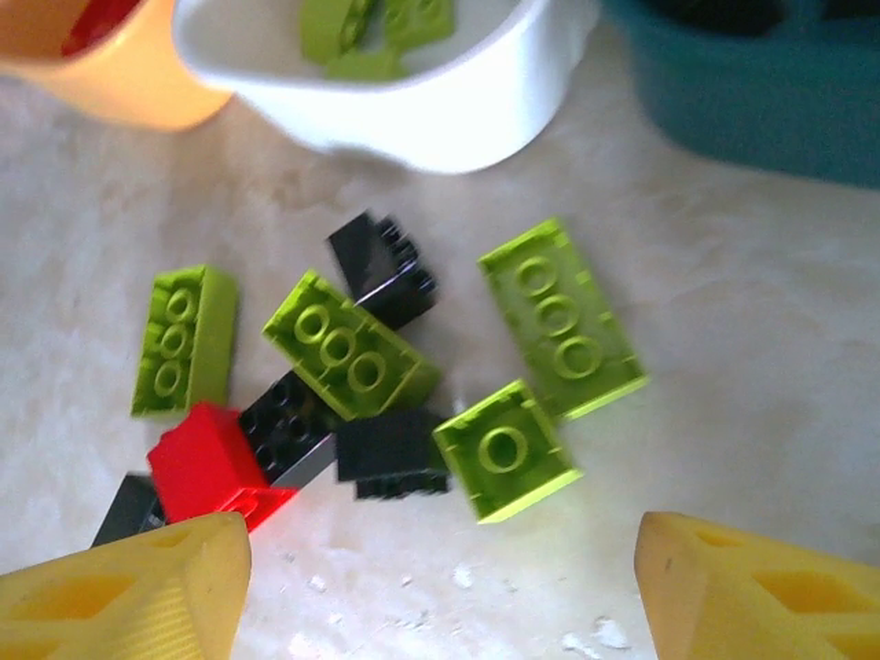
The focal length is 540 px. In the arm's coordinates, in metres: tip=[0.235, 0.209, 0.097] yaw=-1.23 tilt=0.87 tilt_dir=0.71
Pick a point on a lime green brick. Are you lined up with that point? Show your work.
Lime green brick: pixel (502, 447)
Going straight down, the gripper lands at: (550, 534)
Offset right in the image ~ -0.008 m
Offset up in the image ~ 0.025 m
Image right, in the arm's axes = (cos(yaw), sin(yaw)) = (cos(-1.23), sin(-1.23)) = (0.334, -0.942)
Image up, in the arm's axes = (-sin(yaw), cos(yaw)) = (0.942, 0.334)
Move = offset right * image right + offset up * image up = -0.008 * (0.334, -0.942) + 0.025 * (0.942, 0.334) = (0.021, 0.016) m
New position = tip + move = (0.235, 0.209) + (0.021, 0.016) = (0.256, 0.225) m
Length of the move = sqrt(0.021**2 + 0.016**2) = 0.026 m
Lined up (within 0.02 m)? 0.026 >= 0.02, so no
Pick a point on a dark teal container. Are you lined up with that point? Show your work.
Dark teal container: pixel (762, 83)
Going straight down, the gripper lands at: (550, 534)
Offset right in the image ~ 0.071 m
Offset up in the image ~ 0.098 m
Image right, in the arm's axes = (cos(yaw), sin(yaw)) = (cos(-1.23), sin(-1.23)) = (0.334, -0.942)
Image up, in the arm's axes = (-sin(yaw), cos(yaw)) = (0.942, 0.334)
Move = offset right * image right + offset up * image up = 0.071 * (0.334, -0.942) + 0.098 * (0.942, 0.334) = (0.116, -0.034) m
New position = tip + move = (0.235, 0.209) + (0.116, -0.034) = (0.351, 0.175) m
Length of the move = sqrt(0.116**2 + (-0.034)**2) = 0.121 m
Lined up (within 0.02 m)? 0.121 >= 0.02, so no
